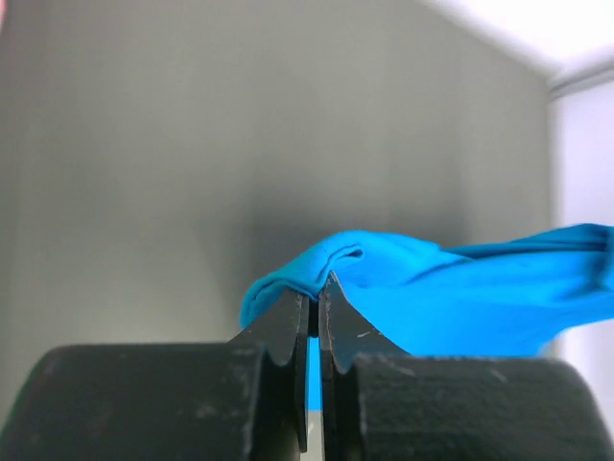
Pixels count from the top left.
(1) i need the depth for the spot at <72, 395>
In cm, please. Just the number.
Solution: 3.2
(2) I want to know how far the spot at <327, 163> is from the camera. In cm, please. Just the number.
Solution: 43.7
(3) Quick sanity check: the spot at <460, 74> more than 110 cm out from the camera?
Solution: No
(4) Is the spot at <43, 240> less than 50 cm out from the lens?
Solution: Yes
